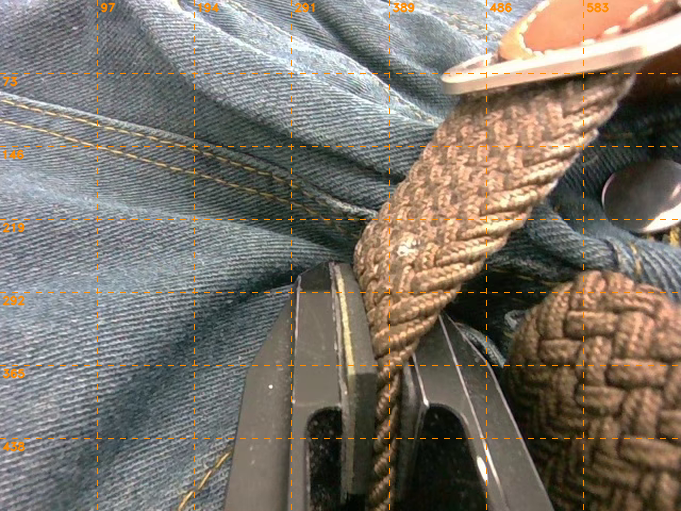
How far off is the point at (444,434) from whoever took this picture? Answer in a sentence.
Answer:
The point at (444,434) lies at roughly 5.7 centimeters from the camera.
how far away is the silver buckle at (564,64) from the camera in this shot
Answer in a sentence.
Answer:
The distance between the camera and the silver buckle at (564,64) comes out to 5.7 centimeters.
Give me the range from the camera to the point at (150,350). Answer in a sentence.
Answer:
The point at (150,350) lies at roughly 7.5 centimeters from the camera.
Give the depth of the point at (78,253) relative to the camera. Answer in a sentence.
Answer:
The depth of the point at (78,253) is 8.7 centimeters.
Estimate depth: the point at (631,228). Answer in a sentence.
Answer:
The depth of the point at (631,228) is 8.5 centimeters.
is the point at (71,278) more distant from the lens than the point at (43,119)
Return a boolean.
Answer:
False
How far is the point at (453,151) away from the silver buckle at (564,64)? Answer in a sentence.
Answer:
The distance from the point at (453,151) to the silver buckle at (564,64) is 1.9 centimeters.
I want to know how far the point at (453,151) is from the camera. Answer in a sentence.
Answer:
From where the picture was taken, the point at (453,151) is about 6.9 centimeters away.
